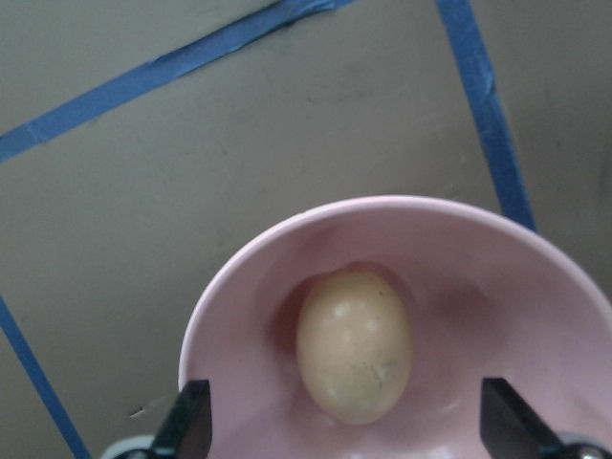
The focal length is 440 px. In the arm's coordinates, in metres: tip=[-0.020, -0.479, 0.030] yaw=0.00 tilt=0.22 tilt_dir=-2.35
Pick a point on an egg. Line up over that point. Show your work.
Egg: pixel (354, 346)
Going straight down, the gripper lands at: (342, 389)
Offset right in the picture ≈ 0.004 m
Offset up in the picture ≈ 0.018 m
Picture right, in the arm's axes = (cos(yaw), sin(yaw)) = (cos(0.00), sin(0.00)) = (1.000, 0.000)
Picture up, in the arm's axes = (-sin(yaw), cos(yaw)) = (0.000, 1.000)
Move = offset right × picture right + offset up × picture up = 0.004 × (1.000, 0.000) + 0.018 × (0.000, 1.000) = (0.004, 0.018) m
Target = tip + move = (-0.020, -0.479) + (0.004, 0.018) = (-0.016, -0.461) m
Distance to move = √(0.004² + 0.018²) = 0.018 m
Already lined up (within 0.02 m)? 0.018 < 0.02, so yes
